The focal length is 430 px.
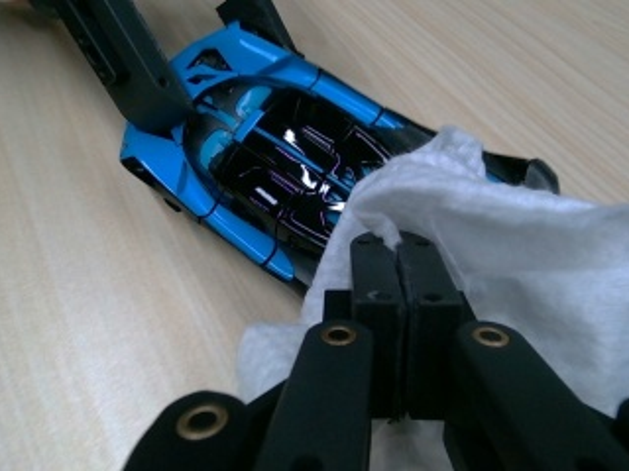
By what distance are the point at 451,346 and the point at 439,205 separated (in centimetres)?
4.0

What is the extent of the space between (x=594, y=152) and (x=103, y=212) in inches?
8.17

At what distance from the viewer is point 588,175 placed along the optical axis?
6.95 inches

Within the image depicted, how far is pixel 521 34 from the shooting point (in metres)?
0.237

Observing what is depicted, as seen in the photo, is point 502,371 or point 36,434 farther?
point 36,434

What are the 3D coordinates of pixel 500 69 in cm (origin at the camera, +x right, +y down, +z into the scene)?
(9.8, -8.7, 21.7)

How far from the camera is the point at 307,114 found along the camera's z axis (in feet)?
0.482

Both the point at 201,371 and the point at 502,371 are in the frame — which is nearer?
the point at 502,371

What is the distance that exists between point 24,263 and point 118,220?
3.2 centimetres

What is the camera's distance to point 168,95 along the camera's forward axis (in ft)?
0.440

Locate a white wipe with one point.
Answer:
(529,265)

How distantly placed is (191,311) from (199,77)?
0.081 metres

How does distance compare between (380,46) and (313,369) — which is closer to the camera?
(313,369)

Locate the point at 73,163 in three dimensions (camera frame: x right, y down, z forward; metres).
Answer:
(-0.094, -0.028, 0.174)

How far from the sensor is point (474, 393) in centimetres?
5.9

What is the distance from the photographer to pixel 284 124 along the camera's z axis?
146 mm

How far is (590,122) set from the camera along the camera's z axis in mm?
195

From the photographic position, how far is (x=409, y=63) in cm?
21.8
